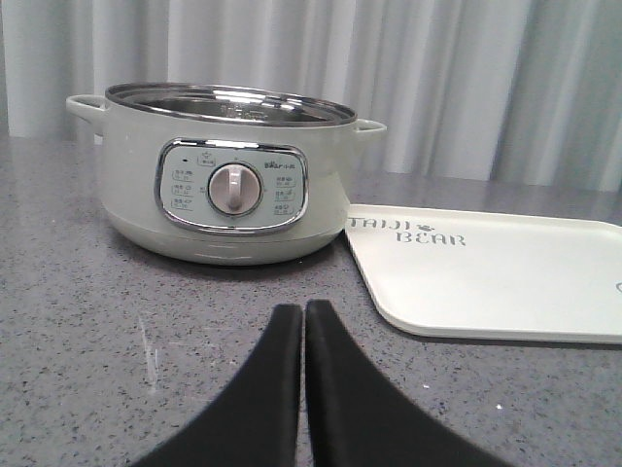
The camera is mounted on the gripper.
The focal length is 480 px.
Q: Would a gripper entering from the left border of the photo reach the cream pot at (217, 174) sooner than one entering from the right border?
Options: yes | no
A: yes
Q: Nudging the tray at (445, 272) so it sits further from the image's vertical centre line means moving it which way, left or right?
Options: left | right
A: right
